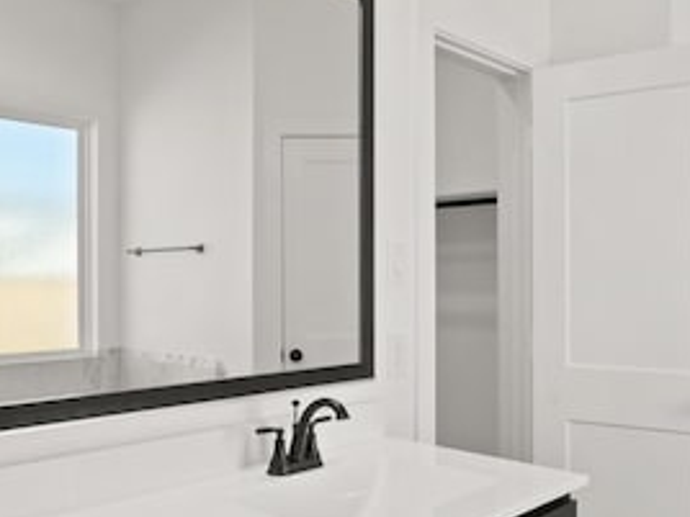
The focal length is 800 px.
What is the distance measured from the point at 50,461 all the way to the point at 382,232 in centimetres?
111

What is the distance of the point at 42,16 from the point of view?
1414mm

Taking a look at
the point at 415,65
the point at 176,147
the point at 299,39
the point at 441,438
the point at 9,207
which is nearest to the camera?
the point at 9,207

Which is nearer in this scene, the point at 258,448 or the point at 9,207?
the point at 9,207

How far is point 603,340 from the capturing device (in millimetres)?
2687

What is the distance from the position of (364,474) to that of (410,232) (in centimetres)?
78

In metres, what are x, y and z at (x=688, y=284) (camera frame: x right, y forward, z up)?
(1.02, 2.57, -0.08)

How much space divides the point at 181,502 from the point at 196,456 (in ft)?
0.54

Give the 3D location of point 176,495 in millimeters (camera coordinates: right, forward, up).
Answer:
(-325, 1498, -453)

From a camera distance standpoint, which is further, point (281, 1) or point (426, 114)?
point (426, 114)

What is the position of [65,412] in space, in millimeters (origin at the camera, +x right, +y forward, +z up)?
(-500, 1377, -276)

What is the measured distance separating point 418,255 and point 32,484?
4.31 ft

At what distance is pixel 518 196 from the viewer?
295 cm

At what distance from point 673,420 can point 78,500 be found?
188 cm

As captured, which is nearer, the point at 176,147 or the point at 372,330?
the point at 176,147

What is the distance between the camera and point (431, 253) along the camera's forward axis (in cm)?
239

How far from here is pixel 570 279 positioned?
2755 mm

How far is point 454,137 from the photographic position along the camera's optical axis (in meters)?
3.54

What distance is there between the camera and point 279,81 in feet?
6.23

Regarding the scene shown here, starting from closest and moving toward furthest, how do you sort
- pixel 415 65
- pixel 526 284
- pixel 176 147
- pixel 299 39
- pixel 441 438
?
pixel 176 147
pixel 299 39
pixel 415 65
pixel 526 284
pixel 441 438

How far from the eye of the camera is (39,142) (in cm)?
141

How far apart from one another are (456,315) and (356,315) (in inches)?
58.8

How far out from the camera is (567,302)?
276cm
